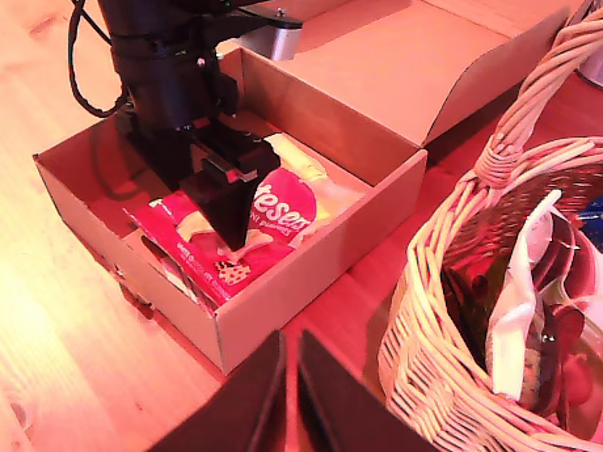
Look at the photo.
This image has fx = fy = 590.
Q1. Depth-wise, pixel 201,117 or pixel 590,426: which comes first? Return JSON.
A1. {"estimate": "pixel 590,426"}

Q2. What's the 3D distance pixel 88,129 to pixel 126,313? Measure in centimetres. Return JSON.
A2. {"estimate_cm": 14.0}

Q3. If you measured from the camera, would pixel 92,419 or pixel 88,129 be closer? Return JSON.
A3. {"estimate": "pixel 92,419"}

